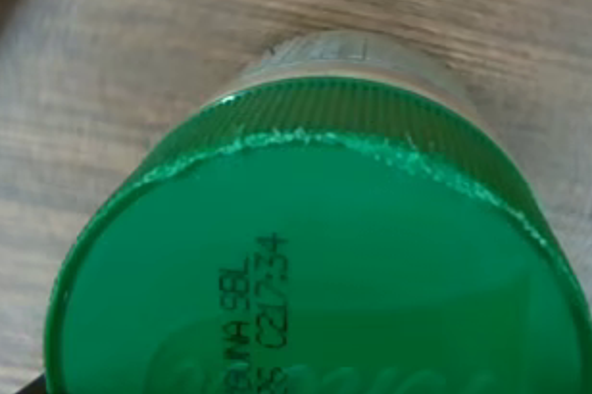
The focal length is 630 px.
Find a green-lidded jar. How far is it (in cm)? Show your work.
Position in the image: (320, 333)
Endpoints: (64, 269), (567, 269)
Apparent span = 567 - 64 = 503 px
Actual span ≈ 5.5 cm
Depth = focal length × actual span / apparent span = 630 × 5.5 / 503 = 6.9 cm
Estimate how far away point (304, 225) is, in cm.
6.6
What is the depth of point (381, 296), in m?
0.068
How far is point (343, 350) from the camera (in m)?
0.070
